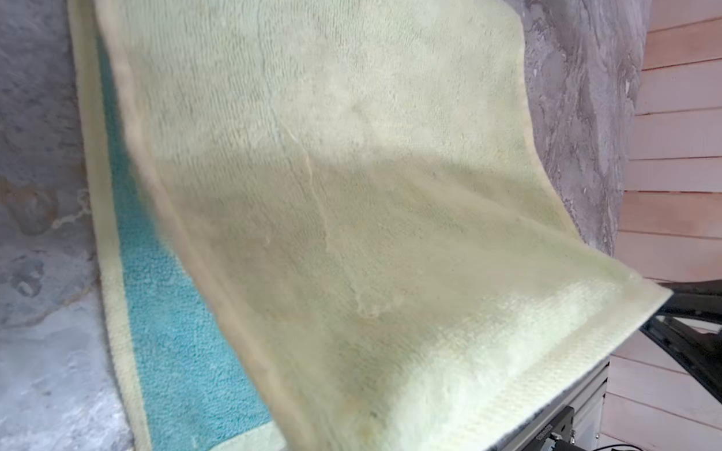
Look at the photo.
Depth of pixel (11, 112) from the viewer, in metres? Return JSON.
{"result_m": 0.118}
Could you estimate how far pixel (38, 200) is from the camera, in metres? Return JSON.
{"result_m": 0.123}
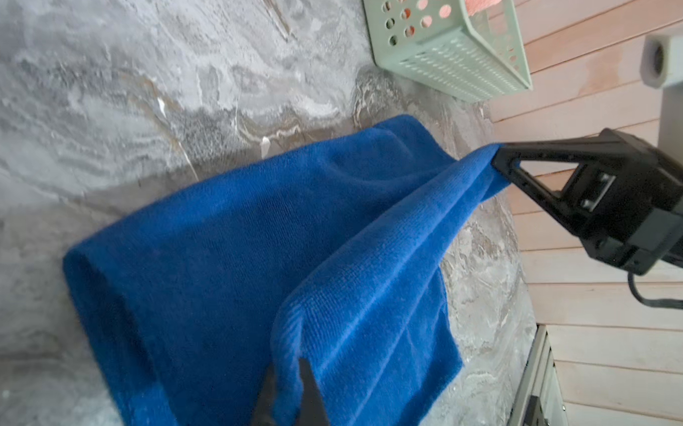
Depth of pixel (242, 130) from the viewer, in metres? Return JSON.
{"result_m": 0.174}
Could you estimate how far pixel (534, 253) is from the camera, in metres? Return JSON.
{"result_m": 0.760}
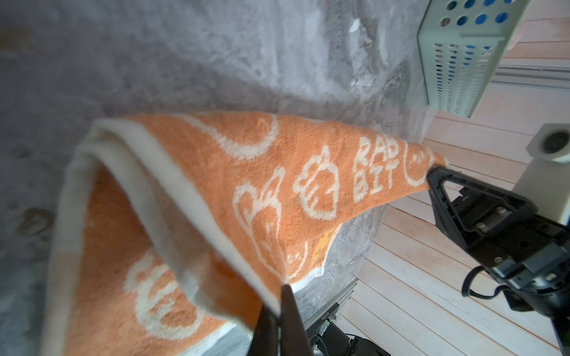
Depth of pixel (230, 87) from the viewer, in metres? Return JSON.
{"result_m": 0.090}
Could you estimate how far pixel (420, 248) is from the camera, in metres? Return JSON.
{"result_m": 0.652}
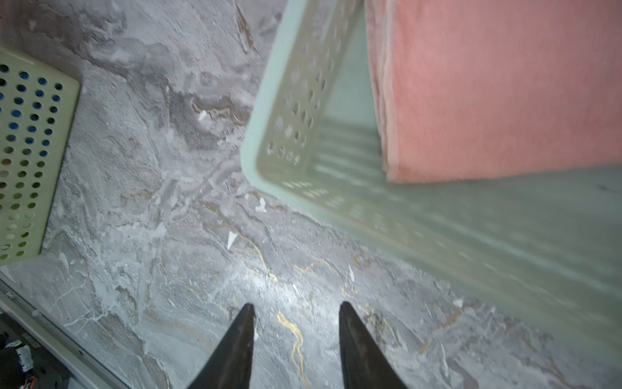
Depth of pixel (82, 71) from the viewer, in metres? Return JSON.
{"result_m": 0.310}
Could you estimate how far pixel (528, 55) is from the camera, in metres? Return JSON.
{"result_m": 0.135}
